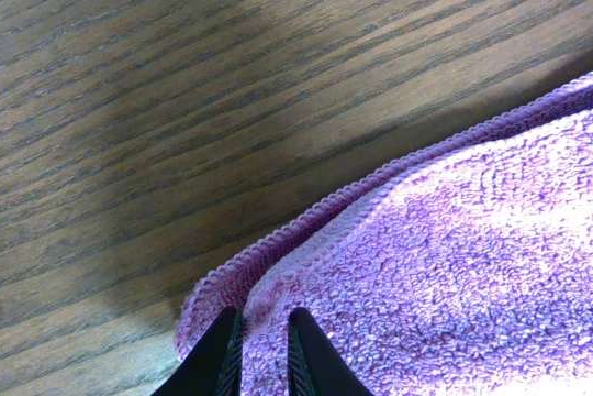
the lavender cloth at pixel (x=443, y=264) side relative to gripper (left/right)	Right.
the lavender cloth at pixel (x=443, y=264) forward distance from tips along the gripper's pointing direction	18 mm.
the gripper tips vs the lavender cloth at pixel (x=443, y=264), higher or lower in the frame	Lower.
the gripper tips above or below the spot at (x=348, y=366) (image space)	Above.
